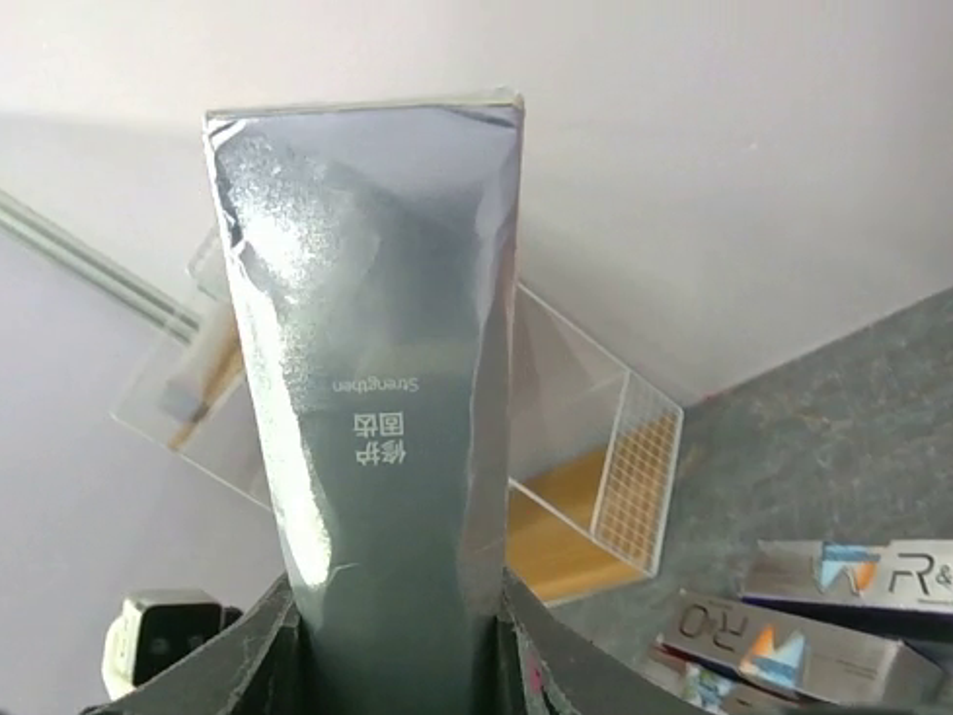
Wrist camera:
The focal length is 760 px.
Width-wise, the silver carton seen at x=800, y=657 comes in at 5.2 centimetres.
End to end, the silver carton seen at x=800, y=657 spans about 18.3 centimetres.
